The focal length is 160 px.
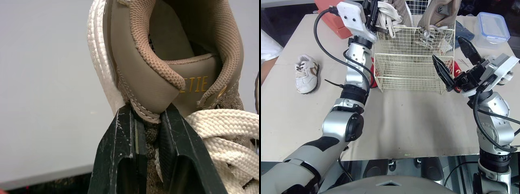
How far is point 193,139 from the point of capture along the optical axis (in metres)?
0.064

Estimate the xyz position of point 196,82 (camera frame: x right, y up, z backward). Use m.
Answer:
(0.035, 0.007, -0.084)

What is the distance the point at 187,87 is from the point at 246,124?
33 mm

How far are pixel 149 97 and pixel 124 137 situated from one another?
20 millimetres

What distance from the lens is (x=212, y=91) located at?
3.14 inches

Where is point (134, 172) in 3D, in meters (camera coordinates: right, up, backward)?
(0.002, -0.030, -0.062)

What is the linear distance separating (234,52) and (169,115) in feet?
0.157

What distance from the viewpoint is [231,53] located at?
8.0 centimetres

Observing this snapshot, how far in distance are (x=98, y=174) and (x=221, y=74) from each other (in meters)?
0.074

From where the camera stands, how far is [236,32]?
83mm

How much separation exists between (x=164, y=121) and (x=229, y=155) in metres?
0.037

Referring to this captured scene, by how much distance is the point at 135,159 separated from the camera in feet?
0.202

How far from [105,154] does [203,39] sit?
9.1 cm

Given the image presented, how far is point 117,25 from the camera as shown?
0.074 metres

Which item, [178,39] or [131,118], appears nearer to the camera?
[131,118]

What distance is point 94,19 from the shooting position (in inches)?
4.39

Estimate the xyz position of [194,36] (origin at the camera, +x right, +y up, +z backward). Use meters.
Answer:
(0.044, 0.040, -0.108)

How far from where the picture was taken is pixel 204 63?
8.3 centimetres

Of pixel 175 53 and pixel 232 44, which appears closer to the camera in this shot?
pixel 232 44

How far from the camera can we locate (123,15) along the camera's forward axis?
7.1 centimetres
